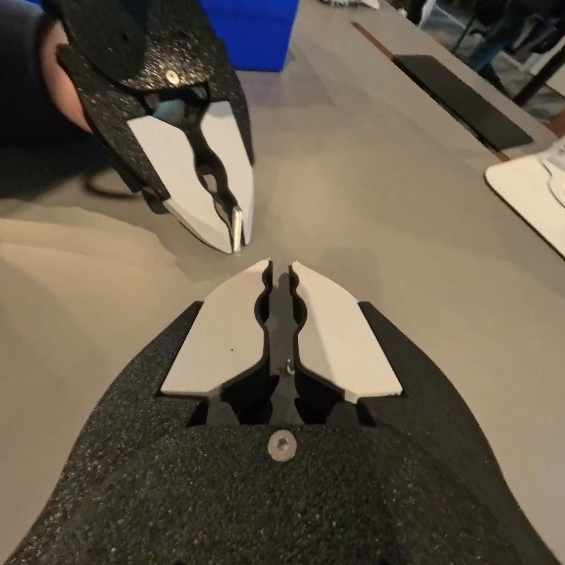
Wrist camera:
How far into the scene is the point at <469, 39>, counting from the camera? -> 258.6 cm
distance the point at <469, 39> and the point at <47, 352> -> 424.1 cm
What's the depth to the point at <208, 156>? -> 15.7 cm
